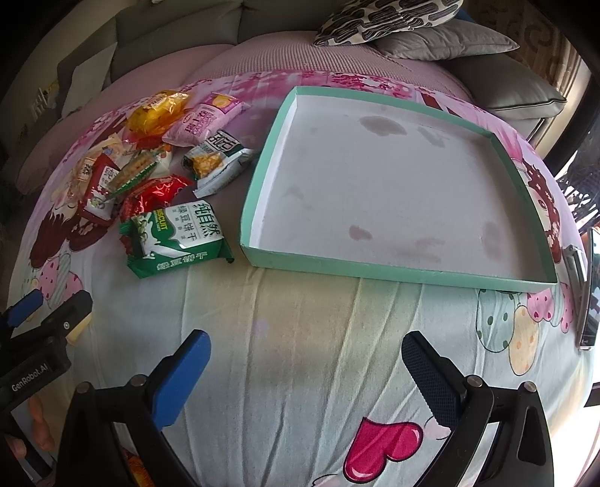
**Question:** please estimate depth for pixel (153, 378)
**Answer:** 63 millimeters

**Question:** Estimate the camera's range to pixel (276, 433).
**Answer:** 118 millimeters

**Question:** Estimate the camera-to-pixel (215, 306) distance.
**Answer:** 155 millimeters

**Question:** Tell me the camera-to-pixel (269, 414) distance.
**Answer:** 124 millimeters

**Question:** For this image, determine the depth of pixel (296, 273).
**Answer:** 164 millimeters

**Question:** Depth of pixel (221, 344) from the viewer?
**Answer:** 143 millimeters

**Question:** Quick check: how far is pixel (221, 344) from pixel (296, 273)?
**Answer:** 73 millimeters

